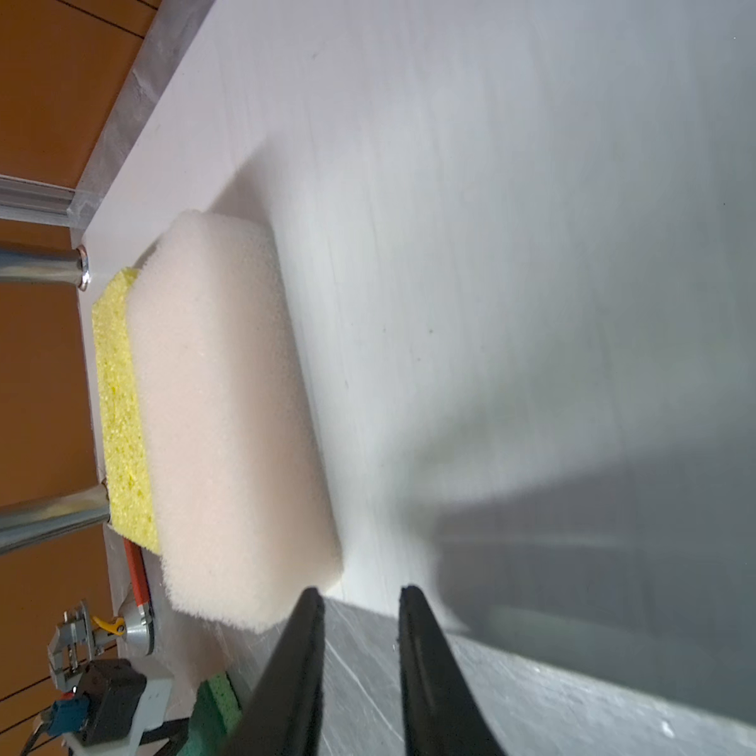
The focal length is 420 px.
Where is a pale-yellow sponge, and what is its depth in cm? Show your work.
Location: (128, 476)
Opposite edges: (113, 277), (134, 541)
Apparent size = √((134 − 113)² + (541 − 277)²) = 265 px
Physical size ≈ 12.4 cm
Depth = focal length × physical size / apparent size = 420 × 12.4 / 265 = 19.7 cm
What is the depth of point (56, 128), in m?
0.526
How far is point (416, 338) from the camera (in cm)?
10.1
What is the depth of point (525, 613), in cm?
8.6
